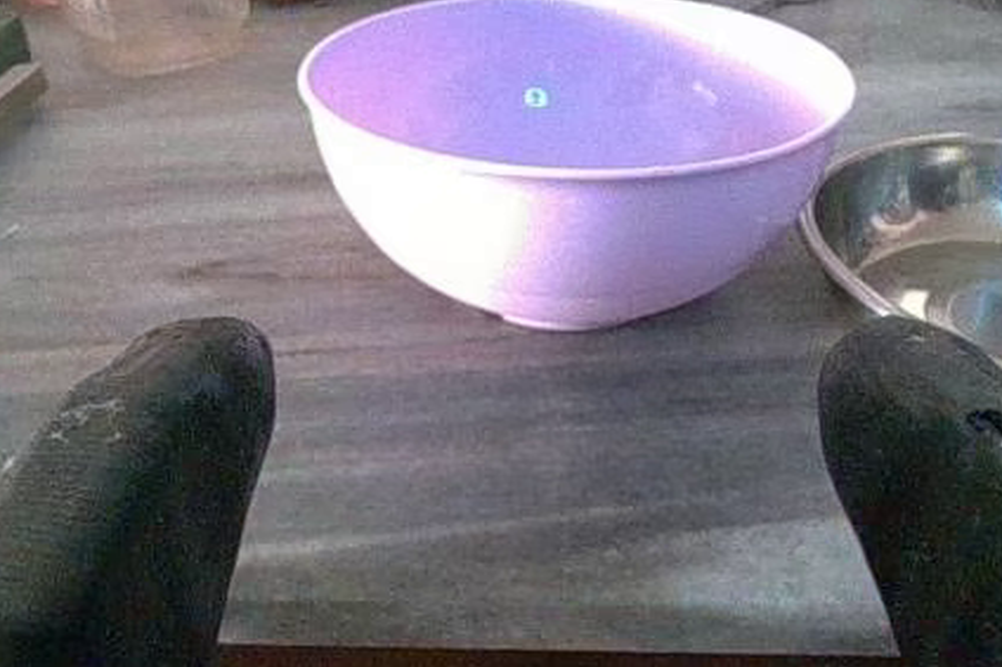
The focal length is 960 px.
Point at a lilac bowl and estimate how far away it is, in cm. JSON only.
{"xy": [660, 173], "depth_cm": 18.9}
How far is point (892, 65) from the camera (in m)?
0.442
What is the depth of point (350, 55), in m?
0.264
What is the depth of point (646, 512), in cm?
19.7
